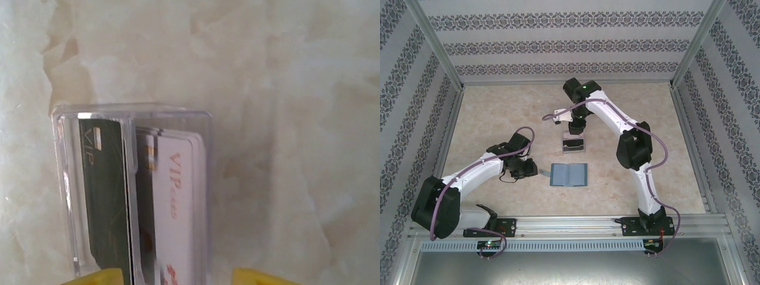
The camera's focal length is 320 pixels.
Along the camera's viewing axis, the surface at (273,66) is 18.9 cm out.
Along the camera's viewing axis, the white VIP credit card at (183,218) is 13.7 cm out.
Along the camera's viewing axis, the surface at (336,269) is 21.4 cm out.
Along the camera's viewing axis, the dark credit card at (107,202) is 15.8 cm out.
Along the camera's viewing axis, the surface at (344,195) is 20.6 cm out.
